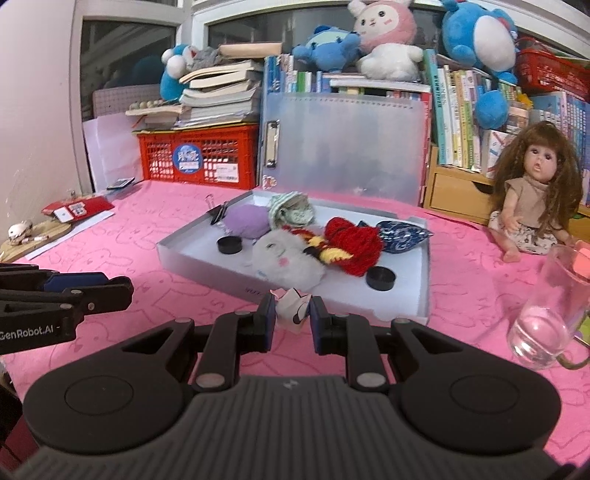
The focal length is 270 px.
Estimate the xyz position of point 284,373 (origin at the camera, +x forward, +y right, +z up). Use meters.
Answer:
(0.191, -0.006, -0.105)

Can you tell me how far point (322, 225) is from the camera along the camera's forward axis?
41.5cm

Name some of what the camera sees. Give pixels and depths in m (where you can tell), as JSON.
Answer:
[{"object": "purple plush", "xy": [246, 220], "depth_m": 0.372}, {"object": "green checked cloth", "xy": [291, 209], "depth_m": 0.386}, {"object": "wooden board", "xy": [56, 230], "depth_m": 0.383}, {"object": "glass mug", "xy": [548, 313]}, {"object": "translucent folder", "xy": [343, 154], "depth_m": 0.511}, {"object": "grey-white plush", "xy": [285, 261], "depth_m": 0.263}]

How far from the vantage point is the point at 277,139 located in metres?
0.527

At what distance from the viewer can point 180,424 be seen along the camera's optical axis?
4.0 cm

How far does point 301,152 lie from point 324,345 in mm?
487

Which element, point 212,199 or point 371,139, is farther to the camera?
point 212,199

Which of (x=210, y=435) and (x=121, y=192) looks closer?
(x=210, y=435)

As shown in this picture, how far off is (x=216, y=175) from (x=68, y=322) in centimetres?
56.2

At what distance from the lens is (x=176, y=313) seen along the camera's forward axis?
246mm

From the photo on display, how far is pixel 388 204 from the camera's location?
0.491m

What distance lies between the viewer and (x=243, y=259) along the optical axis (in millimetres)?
333

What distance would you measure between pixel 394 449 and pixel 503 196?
511 millimetres

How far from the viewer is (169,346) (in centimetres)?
6.8

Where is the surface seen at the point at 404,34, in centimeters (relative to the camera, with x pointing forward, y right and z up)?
(44.4, 24.5, 43.7)

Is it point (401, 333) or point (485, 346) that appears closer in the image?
point (401, 333)

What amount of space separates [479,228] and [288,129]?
41.6 centimetres

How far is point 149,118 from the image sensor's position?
0.643 meters
